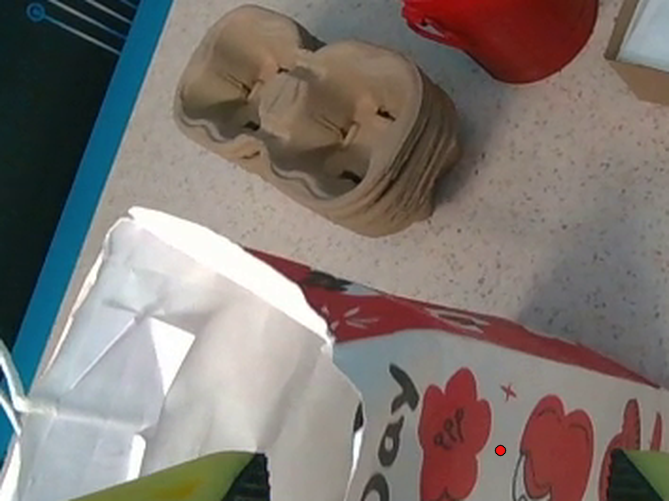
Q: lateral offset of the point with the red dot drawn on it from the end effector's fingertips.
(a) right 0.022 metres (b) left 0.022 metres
a

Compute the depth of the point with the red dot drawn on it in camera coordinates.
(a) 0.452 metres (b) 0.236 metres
b

